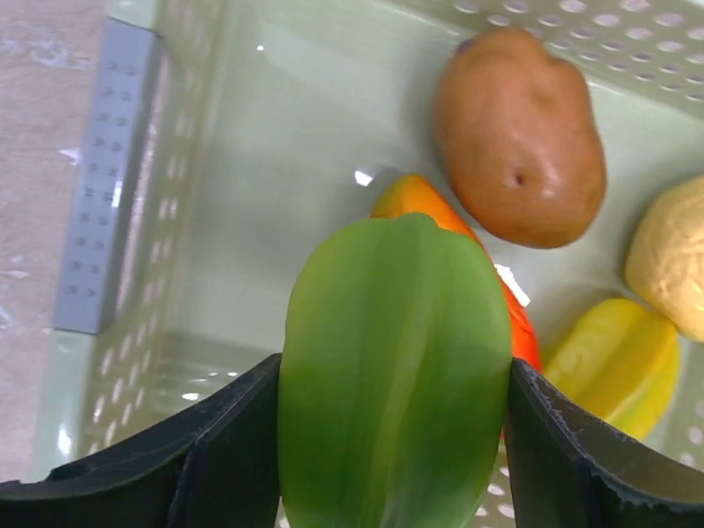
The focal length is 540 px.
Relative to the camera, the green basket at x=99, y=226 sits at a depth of 14.7cm.
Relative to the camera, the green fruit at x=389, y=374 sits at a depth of 10.9cm.
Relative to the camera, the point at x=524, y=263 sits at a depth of 25.0cm.
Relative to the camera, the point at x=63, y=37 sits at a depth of 21.6cm.
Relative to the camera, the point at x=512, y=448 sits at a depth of 11.8cm.
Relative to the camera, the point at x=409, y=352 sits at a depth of 11.0cm.
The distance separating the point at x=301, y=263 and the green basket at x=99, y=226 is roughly 9.9cm.
